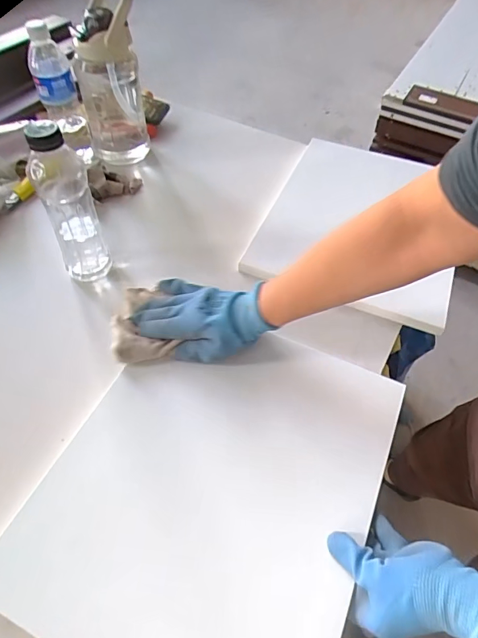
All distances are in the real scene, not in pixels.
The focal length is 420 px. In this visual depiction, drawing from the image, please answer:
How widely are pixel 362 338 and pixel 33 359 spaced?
0.459 meters

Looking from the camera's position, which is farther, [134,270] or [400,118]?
[400,118]

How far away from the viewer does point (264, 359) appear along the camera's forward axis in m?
0.551

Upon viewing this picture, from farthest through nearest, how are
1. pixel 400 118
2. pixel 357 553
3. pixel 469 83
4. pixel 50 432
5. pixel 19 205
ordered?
1. pixel 469 83
2. pixel 400 118
3. pixel 19 205
4. pixel 50 432
5. pixel 357 553

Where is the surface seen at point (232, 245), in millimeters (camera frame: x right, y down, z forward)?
(-11, -125, 722)

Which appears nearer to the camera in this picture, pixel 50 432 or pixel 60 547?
pixel 60 547

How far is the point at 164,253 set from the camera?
0.689m

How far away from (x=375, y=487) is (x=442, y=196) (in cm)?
30.8

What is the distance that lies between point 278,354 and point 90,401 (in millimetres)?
243

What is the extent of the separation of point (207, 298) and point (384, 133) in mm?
1486

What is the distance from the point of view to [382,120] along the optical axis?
5.464 feet

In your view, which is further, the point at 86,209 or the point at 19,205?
the point at 19,205

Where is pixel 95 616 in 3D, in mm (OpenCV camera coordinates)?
(-130, 269, 384)

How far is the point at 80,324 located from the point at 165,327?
0.469 ft

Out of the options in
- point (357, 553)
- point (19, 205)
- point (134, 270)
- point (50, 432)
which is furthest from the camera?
point (19, 205)

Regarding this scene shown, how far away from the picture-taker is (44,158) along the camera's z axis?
50.8cm

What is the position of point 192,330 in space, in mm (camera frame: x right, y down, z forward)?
(-57, 14, 519)

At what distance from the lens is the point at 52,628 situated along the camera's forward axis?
373mm

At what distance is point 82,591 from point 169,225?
0.526 metres

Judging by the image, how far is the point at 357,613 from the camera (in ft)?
1.271

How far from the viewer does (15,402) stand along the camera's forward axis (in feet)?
1.715

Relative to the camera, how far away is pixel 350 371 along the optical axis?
0.544m

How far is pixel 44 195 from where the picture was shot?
53.1cm
